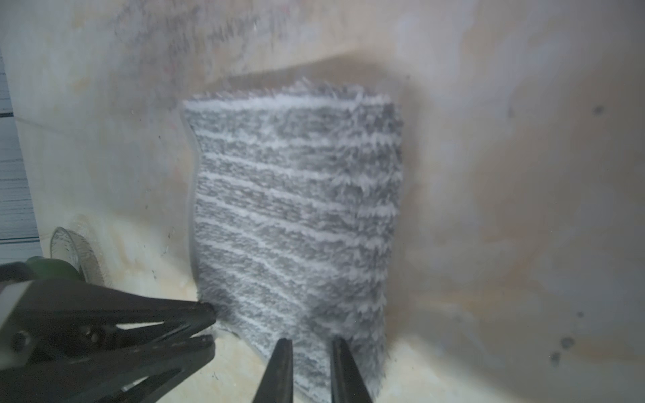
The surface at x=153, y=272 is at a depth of 22.0 cm.
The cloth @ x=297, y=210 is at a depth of 9.8 cm.
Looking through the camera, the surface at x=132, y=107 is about 19.4 cm away.
